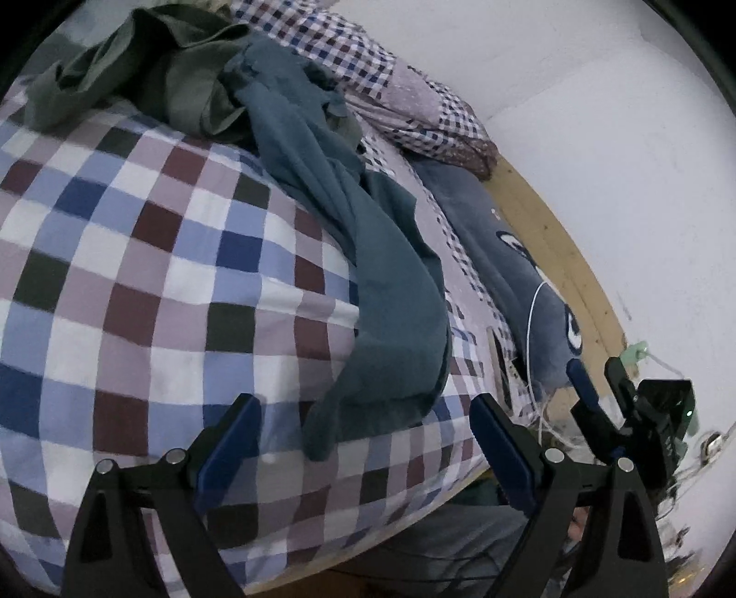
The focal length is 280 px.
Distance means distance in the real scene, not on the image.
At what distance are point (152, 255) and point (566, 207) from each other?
1.36 meters

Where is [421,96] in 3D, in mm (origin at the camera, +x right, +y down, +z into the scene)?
(196, -748, 719)

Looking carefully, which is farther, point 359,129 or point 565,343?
point 565,343

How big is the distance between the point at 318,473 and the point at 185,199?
0.548 ft

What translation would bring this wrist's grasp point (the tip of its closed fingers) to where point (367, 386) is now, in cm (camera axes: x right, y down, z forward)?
(0.3, 0.4, 3.1)

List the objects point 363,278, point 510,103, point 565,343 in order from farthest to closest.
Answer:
point 510,103
point 565,343
point 363,278

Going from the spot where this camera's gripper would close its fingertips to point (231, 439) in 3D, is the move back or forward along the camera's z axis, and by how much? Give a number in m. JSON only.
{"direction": "back", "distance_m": 0.049}

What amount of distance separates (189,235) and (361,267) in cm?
11.2

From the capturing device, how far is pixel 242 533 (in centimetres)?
9.7

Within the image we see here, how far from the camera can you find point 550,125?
3.202ft

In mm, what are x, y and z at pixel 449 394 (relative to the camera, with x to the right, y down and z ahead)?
(90, 78, 279)

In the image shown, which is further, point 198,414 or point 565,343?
point 565,343

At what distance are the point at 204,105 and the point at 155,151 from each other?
0.07m

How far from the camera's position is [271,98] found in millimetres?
186

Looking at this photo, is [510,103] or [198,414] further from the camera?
[510,103]

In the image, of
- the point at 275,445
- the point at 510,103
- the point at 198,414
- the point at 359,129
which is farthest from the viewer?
the point at 510,103

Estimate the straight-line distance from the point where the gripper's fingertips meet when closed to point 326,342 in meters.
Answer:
0.05

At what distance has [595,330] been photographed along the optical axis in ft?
2.48

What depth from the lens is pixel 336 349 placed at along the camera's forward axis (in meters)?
0.17

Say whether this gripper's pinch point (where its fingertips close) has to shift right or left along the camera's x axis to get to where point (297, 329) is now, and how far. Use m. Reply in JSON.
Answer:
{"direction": "left", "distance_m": 0.036}

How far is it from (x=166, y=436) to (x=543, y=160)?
1569 mm

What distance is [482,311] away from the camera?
0.57 metres

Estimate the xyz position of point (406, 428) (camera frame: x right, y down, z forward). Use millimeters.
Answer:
(35, 86, 210)

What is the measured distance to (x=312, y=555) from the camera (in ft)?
0.43

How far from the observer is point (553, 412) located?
2.660ft

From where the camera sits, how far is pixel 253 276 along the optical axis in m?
0.14

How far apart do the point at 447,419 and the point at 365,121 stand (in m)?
0.91
